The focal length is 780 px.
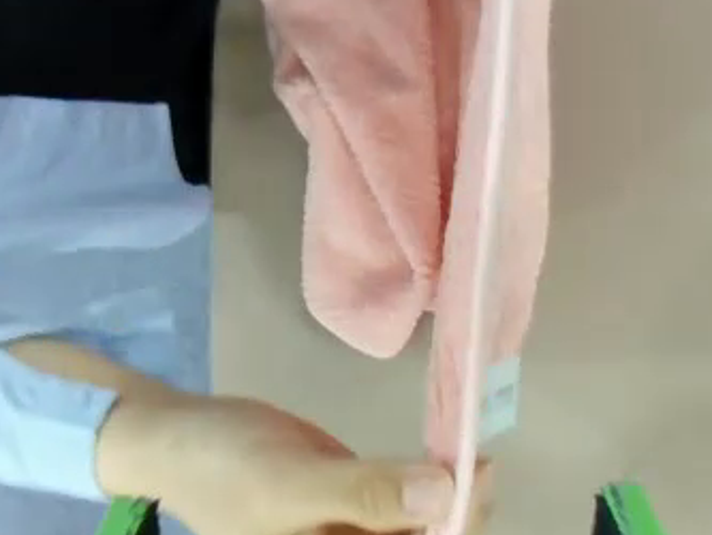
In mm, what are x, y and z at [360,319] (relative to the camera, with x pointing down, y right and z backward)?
(41, 3, -612)

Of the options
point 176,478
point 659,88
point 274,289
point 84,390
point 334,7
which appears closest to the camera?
point 176,478

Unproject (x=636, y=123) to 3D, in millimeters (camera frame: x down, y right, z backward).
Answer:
(-108, 207, -544)

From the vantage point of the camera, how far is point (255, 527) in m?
0.27

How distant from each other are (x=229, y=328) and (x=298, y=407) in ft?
0.31

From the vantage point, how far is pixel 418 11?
0.57 metres

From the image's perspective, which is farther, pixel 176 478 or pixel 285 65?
pixel 285 65

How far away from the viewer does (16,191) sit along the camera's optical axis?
525mm

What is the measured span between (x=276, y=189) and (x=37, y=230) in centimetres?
21.4

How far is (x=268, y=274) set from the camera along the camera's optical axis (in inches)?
26.52

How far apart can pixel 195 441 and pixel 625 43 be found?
428 millimetres

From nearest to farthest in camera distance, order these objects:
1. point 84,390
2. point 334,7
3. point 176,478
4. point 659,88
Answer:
1. point 176,478
2. point 84,390
3. point 659,88
4. point 334,7

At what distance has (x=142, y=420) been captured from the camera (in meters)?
0.32

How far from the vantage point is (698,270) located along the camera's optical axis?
541mm

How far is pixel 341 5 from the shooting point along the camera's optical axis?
58.3 cm

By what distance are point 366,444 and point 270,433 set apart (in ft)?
1.26

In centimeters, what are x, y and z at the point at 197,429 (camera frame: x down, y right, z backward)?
(6.4, -6.4, -30.1)

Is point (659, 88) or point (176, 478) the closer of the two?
point (176, 478)

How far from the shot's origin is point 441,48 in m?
0.57

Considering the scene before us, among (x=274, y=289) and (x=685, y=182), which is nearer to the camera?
(x=685, y=182)

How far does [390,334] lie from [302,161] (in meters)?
0.16

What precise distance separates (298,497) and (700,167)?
413 millimetres

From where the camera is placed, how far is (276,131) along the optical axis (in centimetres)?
65.3
